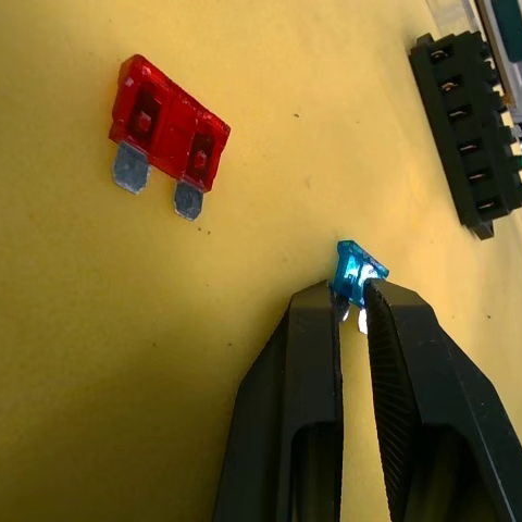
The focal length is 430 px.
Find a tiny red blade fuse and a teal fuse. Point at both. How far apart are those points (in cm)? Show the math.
Tiny red blade fuse: at (163, 129), depth ≈ 7.4 cm
Teal fuse: at (357, 266), depth ≈ 11.1 cm
Difference across the image ≈ 4.6 cm
Depth difference = 11.1 - 7.4 = 3.7 cm
Total distance = sqrt(difference across the image^2 + depth difference^2) = sqrt(4.6^2 + 3.7^2) = 5.9 cm
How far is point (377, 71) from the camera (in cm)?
17.1
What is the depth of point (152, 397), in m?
0.065
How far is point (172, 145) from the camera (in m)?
0.075
